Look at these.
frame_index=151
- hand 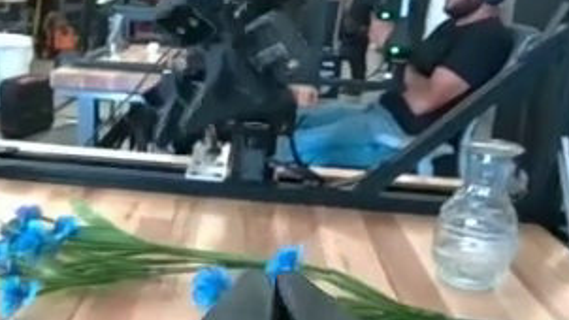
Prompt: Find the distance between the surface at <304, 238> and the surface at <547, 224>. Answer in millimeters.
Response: 325mm.

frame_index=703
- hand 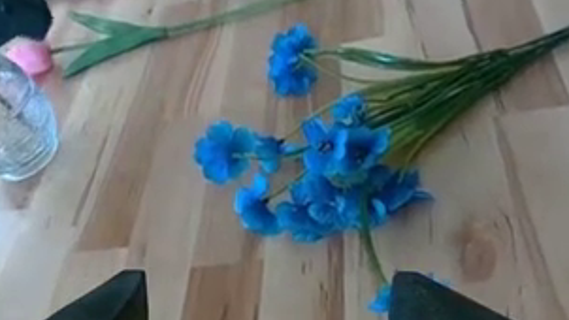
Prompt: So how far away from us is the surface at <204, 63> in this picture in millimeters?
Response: 497mm.

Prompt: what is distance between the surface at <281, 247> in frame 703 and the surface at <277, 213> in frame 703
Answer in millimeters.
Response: 19mm.

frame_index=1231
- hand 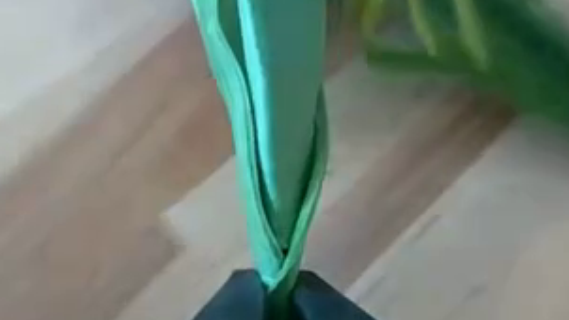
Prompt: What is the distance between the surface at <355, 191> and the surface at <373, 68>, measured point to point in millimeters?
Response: 36mm.

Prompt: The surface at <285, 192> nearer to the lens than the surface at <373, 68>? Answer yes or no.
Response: Yes.

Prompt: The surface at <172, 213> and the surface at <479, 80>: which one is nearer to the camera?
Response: The surface at <172, 213>.

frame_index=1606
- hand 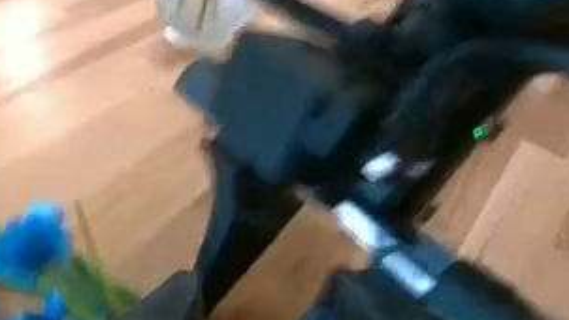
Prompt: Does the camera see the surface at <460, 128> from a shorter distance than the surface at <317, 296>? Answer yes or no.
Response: Yes.

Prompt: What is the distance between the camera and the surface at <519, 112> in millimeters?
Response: 503mm.

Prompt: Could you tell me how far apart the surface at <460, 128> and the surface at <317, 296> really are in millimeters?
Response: 119mm.

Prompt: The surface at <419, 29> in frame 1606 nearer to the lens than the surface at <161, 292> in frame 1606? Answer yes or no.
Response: No.

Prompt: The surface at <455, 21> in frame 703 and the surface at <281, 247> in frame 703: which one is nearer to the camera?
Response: The surface at <281, 247> in frame 703.

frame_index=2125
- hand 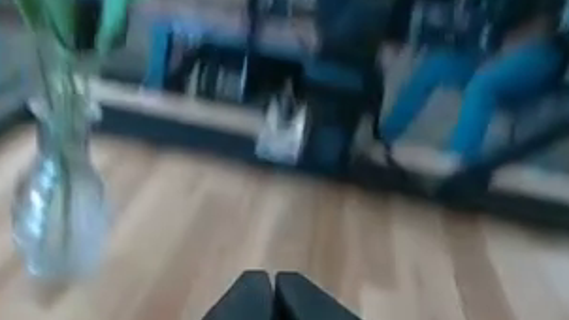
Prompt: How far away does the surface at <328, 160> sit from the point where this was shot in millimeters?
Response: 728mm.

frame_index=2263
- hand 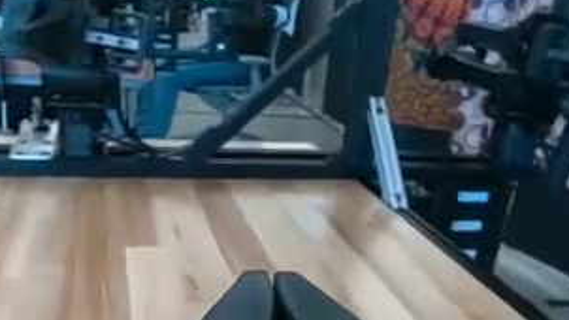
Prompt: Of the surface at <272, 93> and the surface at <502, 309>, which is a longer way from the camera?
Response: The surface at <272, 93>.

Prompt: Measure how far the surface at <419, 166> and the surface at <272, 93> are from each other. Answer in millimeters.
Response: 235mm.

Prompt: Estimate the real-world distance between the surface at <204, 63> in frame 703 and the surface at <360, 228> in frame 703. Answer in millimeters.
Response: 225mm.

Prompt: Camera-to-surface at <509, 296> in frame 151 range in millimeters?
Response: 578mm.

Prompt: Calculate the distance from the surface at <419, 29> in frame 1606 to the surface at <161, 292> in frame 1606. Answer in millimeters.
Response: 156mm.

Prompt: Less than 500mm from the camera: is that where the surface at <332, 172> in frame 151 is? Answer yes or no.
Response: No.

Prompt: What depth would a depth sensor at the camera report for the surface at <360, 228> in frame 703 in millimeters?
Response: 336mm.

